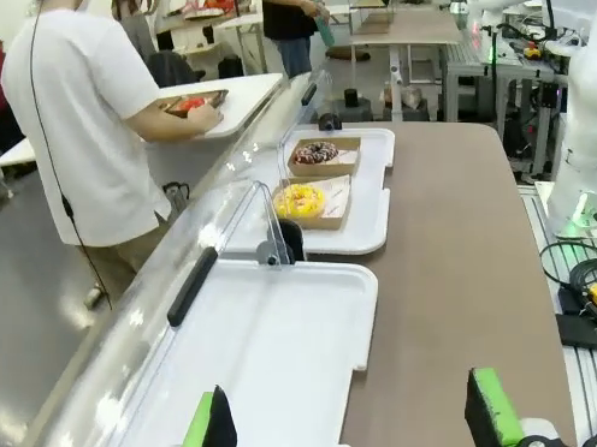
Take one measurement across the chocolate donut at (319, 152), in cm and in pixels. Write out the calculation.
Actual size ~ 9.0 cm
Edge pixels: (295, 153), (337, 153)
Apparent size = 337 - 295 = 42 px
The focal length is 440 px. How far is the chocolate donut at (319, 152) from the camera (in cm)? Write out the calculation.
Distance from the camera = focal length * actual size / apparent size = 440 * 9.0 / 42 = 94.3 cm
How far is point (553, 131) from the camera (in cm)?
231.4
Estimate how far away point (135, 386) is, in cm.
32.0
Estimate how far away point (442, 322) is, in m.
0.561
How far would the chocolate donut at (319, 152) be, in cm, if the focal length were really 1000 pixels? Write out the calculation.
Distance from the camera = focal length * actual size / apparent size = 1000 * 9.0 / 42 = 214.3 cm
